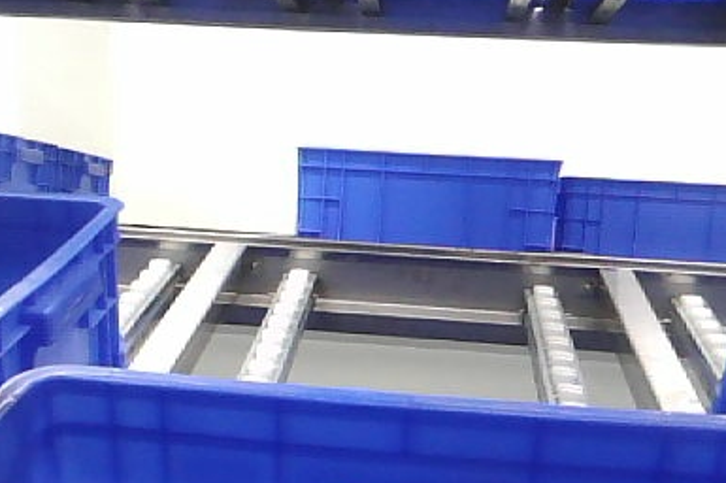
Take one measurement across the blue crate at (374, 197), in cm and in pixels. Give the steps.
Real size ≈ 41.9 cm
Edges: (299, 192), (555, 207)
Size in the image = √((555 - 299)² + (207 - 192)²) = 256 px
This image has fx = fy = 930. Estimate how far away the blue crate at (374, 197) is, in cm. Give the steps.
Depth = focal length × real size / size in the image = 930 × 41.9 / 256 = 152.2 cm
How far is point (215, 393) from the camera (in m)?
0.501
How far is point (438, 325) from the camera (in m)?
1.168
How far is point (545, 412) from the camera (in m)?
0.490
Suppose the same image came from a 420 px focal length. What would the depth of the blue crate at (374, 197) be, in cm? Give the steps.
Depth = focal length × real size / size in the image = 420 × 41.9 / 256 = 68.7 cm
